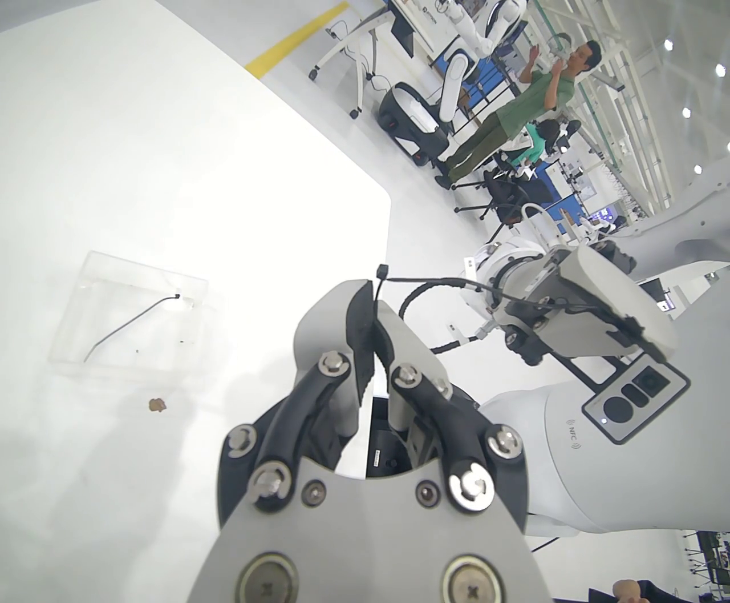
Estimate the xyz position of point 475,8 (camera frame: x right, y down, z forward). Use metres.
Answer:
(1.101, -3.138, 2.667)

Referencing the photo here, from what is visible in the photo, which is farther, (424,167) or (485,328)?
(424,167)

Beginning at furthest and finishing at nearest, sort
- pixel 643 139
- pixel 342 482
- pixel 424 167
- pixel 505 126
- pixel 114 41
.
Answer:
pixel 643 139, pixel 424 167, pixel 505 126, pixel 114 41, pixel 342 482

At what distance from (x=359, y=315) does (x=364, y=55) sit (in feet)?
12.208

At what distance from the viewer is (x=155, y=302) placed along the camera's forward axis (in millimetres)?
263

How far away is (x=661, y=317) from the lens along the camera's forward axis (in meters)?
0.112

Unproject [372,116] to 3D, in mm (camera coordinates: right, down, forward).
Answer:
(1, -1738, 2521)

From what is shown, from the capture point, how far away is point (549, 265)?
0.177 m

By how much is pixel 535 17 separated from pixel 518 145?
3.359 m

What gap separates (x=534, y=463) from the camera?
38.8cm

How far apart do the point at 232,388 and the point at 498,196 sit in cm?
365.8

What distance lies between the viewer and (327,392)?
0.084m

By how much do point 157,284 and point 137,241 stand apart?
0.052m

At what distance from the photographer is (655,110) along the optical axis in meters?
3.997

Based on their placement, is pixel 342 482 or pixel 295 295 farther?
pixel 295 295

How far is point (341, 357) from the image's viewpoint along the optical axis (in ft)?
0.304

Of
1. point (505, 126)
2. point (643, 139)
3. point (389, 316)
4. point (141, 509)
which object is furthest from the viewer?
point (643, 139)

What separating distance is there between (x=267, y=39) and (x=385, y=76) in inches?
62.32

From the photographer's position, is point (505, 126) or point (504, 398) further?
point (505, 126)

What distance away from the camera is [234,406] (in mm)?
275

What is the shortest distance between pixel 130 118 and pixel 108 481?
0.394 metres

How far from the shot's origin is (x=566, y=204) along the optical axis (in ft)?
14.398

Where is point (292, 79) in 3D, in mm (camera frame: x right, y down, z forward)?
(-585, -1624, 1920)
